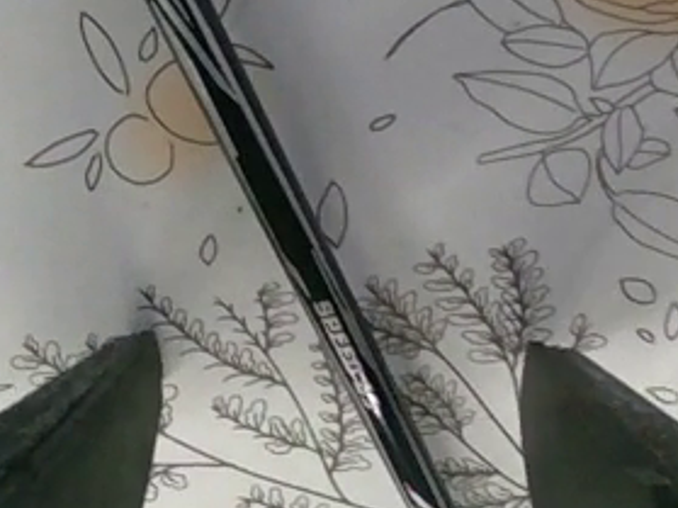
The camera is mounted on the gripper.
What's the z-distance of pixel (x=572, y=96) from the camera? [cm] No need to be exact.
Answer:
About 14 centimetres.
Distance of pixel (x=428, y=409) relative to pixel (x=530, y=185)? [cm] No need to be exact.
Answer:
Around 4 centimetres.
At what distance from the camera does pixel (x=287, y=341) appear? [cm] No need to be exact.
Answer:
Close to 15 centimetres.
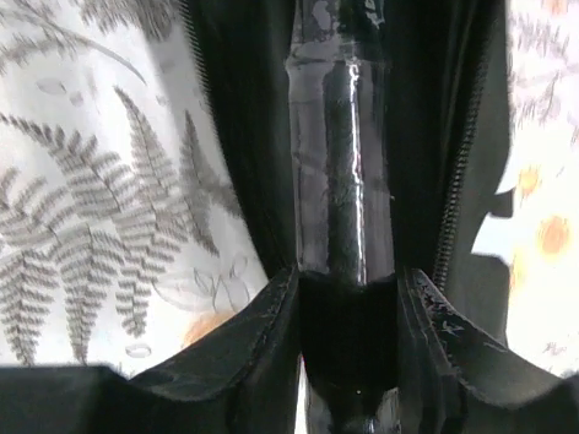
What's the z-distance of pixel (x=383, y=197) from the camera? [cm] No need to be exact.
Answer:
About 13 centimetres.
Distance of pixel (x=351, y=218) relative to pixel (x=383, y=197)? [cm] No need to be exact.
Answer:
Around 1 centimetre.
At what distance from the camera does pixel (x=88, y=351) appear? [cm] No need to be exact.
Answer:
Close to 22 centimetres.
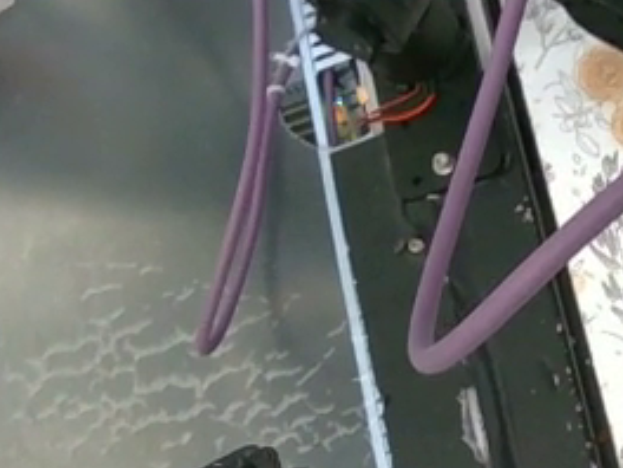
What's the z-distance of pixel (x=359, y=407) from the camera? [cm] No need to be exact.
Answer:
About 63 centimetres.
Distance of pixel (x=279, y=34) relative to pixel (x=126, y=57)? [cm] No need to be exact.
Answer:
Around 12 centimetres.
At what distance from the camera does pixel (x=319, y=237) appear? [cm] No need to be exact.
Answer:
Close to 68 centimetres.
